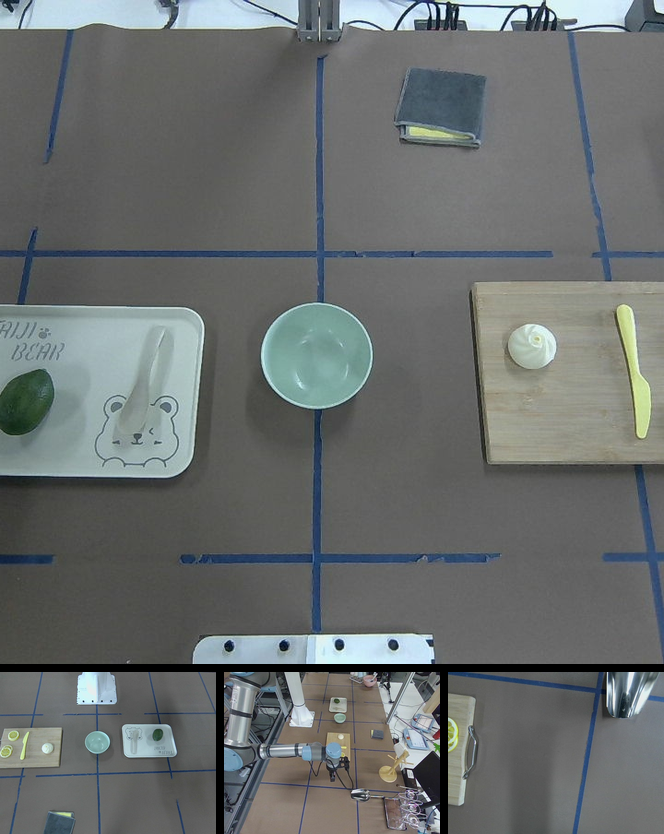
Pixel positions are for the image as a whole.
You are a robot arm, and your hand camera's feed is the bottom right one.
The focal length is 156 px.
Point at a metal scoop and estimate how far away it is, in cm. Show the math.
Pixel: (628, 692)
Edges: (606, 695), (649, 695)
Size in the image = 649 - 606 = 43 px
Actual size ≈ 8.7 cm
Depth = focal length · actual size / size in the image = 156 · 8.7 / 43 = 31.6 cm
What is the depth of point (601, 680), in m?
0.34
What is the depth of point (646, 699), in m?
0.32
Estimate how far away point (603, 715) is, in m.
0.34
